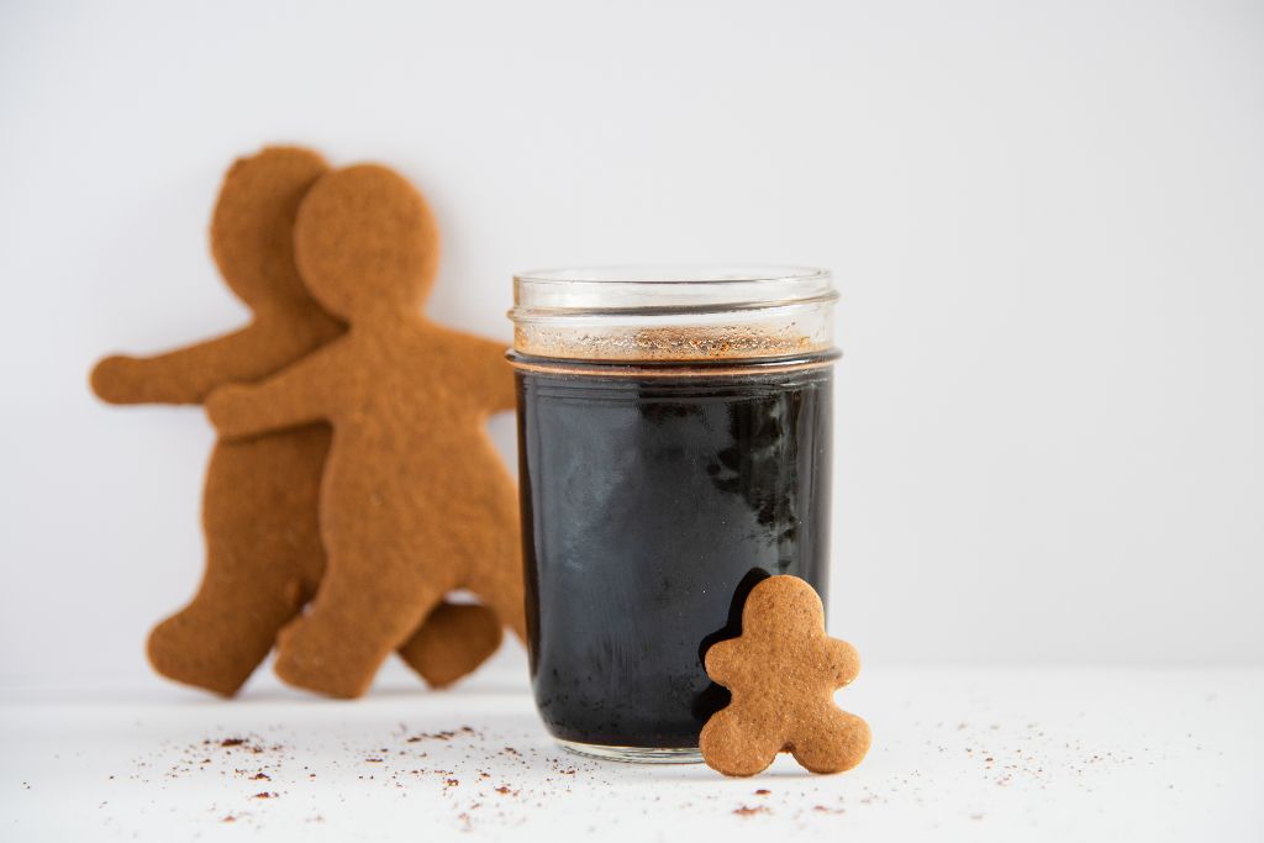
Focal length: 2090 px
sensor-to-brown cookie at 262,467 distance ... 51.9 cm
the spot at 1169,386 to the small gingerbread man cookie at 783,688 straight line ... 15.2 cm
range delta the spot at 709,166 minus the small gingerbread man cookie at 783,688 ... 8.7 cm
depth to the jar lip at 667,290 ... 43.4 cm
